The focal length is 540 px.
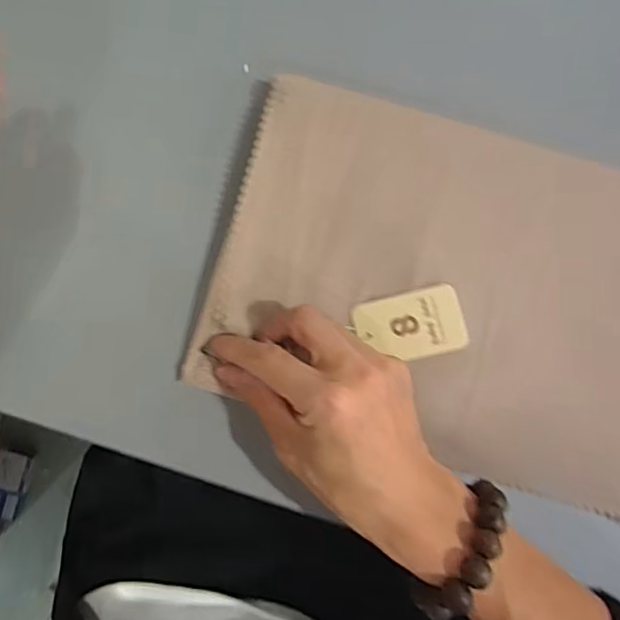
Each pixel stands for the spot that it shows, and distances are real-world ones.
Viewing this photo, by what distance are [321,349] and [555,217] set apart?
0.18 m

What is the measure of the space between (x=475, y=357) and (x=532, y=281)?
2.37 inches

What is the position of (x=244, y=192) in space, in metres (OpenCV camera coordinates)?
(-0.043, -0.077, 0.339)

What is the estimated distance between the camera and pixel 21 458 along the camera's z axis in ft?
3.11

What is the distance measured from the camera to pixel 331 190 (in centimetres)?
35.2

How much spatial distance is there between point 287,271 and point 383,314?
0.07m

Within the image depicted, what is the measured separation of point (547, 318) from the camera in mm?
366

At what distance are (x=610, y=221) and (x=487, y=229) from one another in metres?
0.07

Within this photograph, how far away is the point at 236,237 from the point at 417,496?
17.6 cm

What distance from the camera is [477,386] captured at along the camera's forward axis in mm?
359

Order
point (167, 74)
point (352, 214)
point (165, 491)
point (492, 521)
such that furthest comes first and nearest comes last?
point (165, 491) → point (167, 74) → point (352, 214) → point (492, 521)

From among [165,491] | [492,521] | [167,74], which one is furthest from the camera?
[165,491]

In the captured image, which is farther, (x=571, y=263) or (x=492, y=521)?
(x=571, y=263)

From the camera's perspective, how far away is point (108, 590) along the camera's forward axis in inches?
17.21

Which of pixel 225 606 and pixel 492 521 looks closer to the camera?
pixel 492 521

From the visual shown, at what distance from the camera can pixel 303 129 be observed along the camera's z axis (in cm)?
34.7

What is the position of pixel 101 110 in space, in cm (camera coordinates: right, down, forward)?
(-15.0, -14.4, 35.4)

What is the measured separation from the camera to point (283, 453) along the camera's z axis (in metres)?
0.32

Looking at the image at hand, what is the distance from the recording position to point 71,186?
1.108ft

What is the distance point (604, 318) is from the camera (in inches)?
14.49

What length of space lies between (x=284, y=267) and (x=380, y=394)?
9.8 cm

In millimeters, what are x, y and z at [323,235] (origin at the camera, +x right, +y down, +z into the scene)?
(7, -50, 350)

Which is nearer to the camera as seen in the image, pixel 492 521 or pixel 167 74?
pixel 492 521
